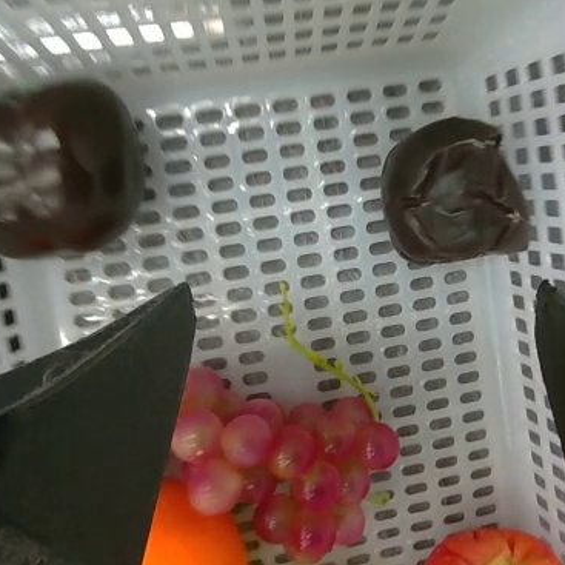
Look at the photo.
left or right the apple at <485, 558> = right
